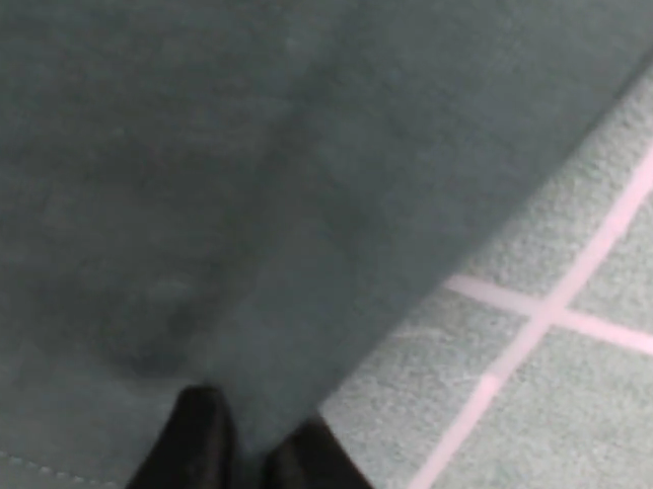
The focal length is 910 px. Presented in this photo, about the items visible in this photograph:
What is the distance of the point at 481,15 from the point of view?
95 millimetres

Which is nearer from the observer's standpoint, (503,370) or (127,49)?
(127,49)

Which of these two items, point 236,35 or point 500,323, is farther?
point 500,323

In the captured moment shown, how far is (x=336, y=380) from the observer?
11.8cm

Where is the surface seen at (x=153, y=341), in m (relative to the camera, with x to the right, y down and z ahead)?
(-0.022, 0.012, 0.114)

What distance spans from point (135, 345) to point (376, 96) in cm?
4.4

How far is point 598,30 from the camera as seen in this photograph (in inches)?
3.81

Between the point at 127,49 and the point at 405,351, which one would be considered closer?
the point at 127,49

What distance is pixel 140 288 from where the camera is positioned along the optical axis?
11.1cm

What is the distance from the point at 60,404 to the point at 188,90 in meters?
0.048

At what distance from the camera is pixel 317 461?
0.095 metres

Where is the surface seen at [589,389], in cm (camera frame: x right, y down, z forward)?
(3.4, 1.9, 12.3)

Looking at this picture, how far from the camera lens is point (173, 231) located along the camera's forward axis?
0.107 meters

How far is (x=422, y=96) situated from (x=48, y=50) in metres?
0.040

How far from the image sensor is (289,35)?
0.312 ft

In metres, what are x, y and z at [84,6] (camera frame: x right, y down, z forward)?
(-0.025, -0.025, 0.092)

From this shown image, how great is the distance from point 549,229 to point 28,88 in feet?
0.200

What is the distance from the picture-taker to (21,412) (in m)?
0.120

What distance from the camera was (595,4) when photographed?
0.095m

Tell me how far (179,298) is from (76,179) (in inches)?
0.78
